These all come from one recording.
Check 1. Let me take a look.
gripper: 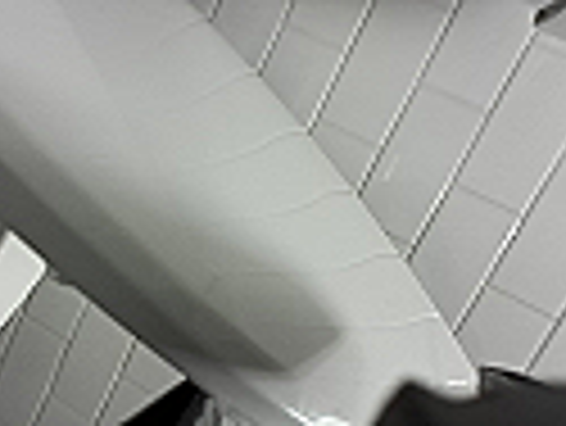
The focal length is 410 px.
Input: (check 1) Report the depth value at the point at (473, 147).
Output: 44.2 cm
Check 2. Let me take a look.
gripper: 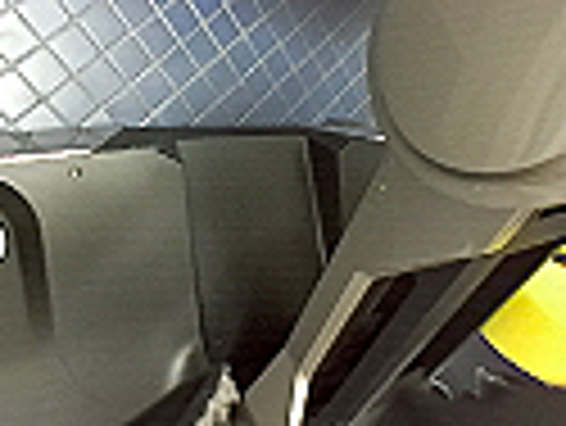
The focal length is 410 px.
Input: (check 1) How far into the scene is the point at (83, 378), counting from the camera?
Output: 53.8 cm
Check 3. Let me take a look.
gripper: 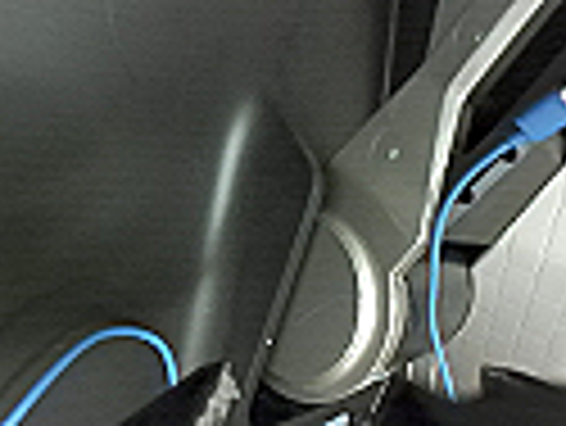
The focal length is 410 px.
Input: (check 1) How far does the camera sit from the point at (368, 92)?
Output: 45.4 cm
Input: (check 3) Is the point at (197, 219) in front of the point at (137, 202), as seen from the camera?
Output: no
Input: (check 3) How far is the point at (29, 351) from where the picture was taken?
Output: 17.2 cm
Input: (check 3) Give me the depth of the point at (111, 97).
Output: 17.7 cm
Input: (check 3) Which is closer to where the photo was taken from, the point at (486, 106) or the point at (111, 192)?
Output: the point at (111, 192)
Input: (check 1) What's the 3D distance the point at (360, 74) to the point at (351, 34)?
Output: 4.7 cm
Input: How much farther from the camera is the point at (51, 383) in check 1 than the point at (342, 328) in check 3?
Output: 32.3 cm
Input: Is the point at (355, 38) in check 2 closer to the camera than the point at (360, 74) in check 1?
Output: no
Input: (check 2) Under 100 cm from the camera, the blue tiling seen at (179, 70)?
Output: yes
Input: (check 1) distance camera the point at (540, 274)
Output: 43.9 cm
